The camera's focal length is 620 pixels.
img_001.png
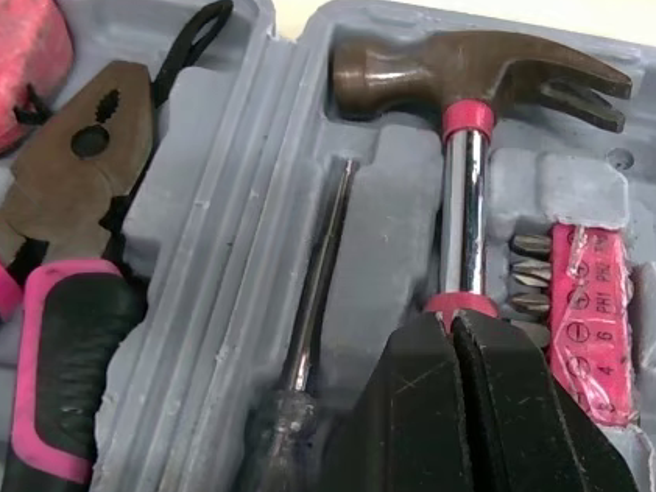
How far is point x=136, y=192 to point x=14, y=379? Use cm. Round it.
5 cm

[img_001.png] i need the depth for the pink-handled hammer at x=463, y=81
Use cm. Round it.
16 cm

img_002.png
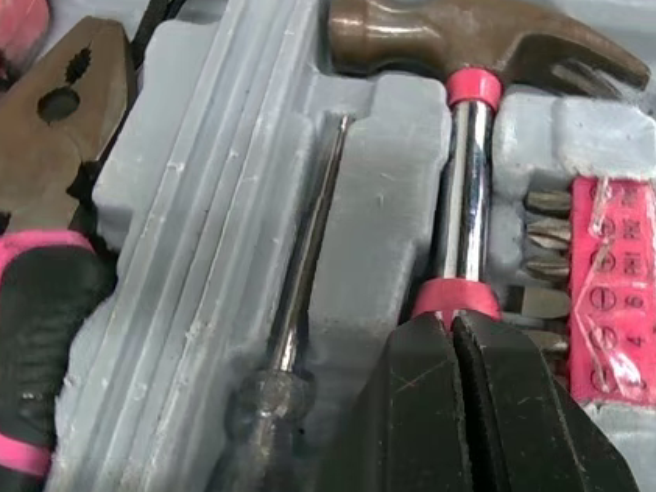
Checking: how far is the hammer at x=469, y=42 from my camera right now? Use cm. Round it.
14 cm

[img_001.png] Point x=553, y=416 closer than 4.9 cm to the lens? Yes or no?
No

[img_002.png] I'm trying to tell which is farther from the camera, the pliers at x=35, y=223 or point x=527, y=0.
Point x=527, y=0

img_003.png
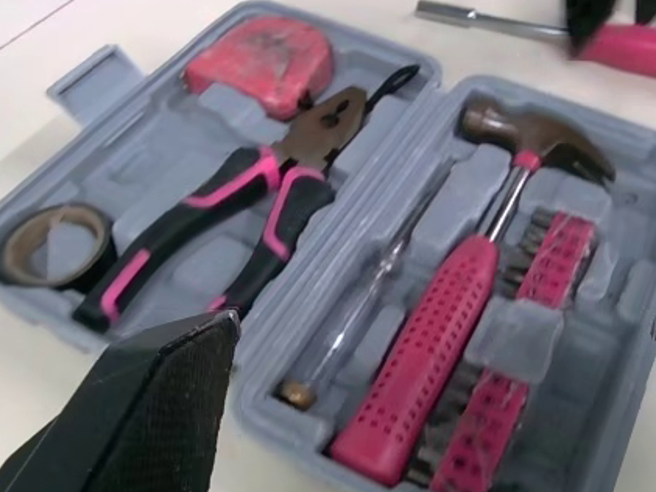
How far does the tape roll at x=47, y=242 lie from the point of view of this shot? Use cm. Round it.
26 cm

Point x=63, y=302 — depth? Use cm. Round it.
23 cm

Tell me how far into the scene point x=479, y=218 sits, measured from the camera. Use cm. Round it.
25 cm

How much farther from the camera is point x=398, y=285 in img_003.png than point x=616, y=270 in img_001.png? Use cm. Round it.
10 cm

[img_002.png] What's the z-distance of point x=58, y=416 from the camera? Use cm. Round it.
10 cm

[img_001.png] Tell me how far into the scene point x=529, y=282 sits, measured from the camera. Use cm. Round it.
14 cm

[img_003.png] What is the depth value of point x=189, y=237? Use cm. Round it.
25 cm

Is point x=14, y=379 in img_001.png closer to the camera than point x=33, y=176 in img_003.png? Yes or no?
Yes

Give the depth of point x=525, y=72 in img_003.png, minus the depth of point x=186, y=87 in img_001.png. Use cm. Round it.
17 cm

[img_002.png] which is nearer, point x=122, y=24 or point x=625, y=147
Point x=625, y=147

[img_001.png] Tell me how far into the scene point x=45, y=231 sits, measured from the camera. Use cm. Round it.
14 cm

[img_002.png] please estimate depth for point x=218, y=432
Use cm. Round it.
10 cm

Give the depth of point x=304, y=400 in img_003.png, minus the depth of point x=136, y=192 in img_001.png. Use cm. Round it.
6 cm

